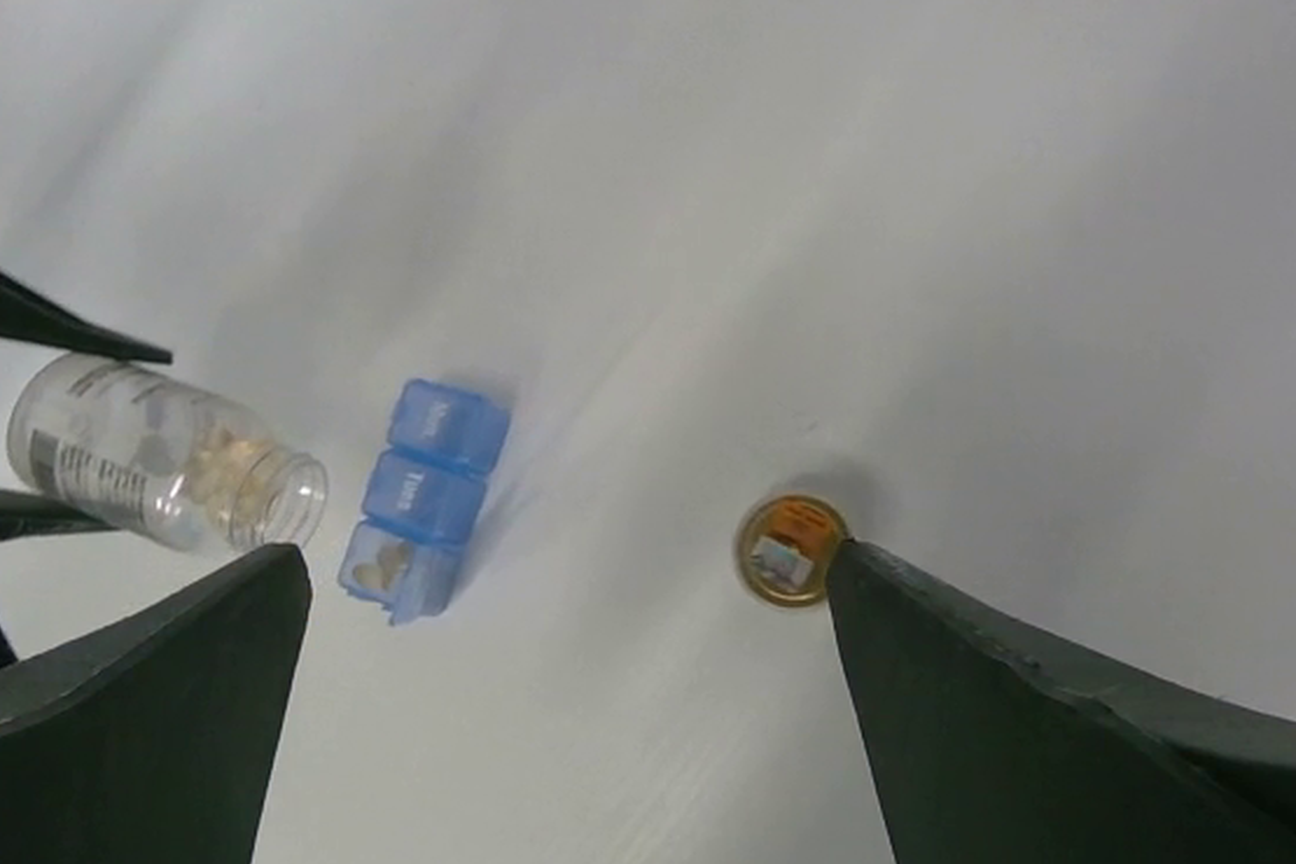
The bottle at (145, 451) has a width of 2 in.
